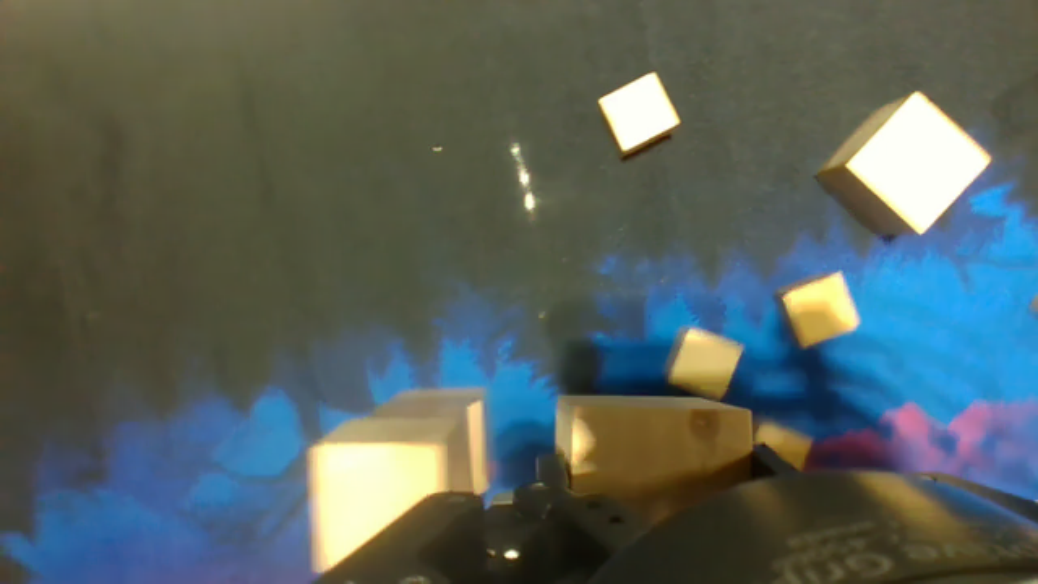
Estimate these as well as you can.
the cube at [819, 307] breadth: 3.3 centimeters
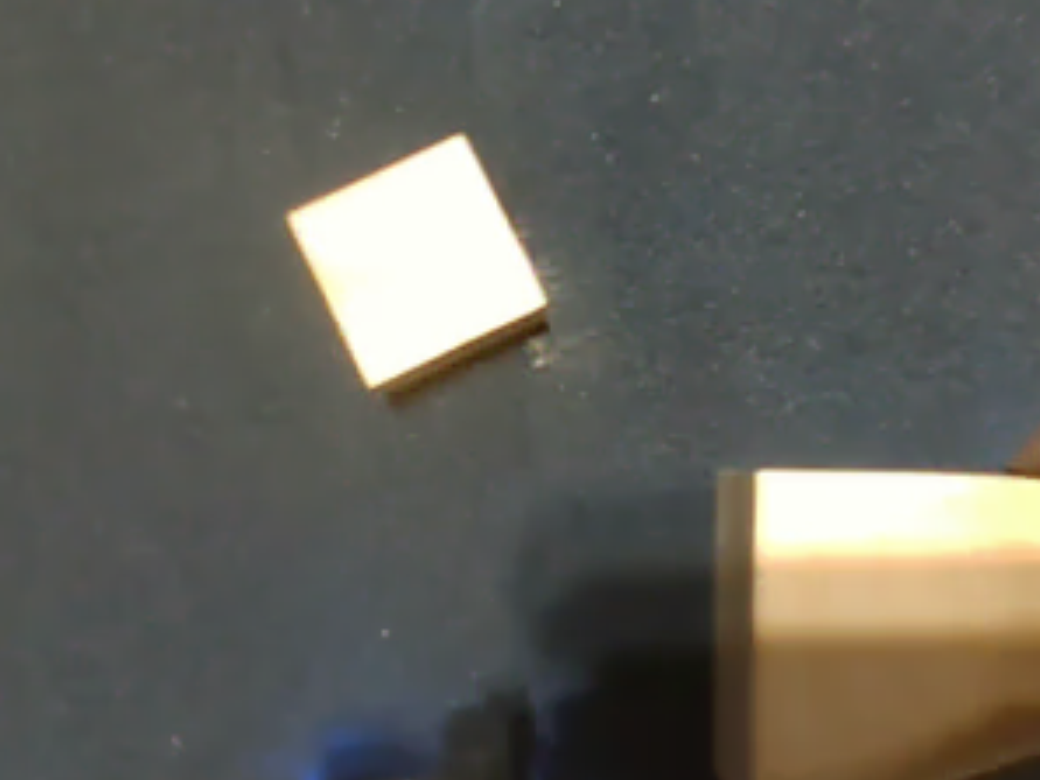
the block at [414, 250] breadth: 3.0 centimeters
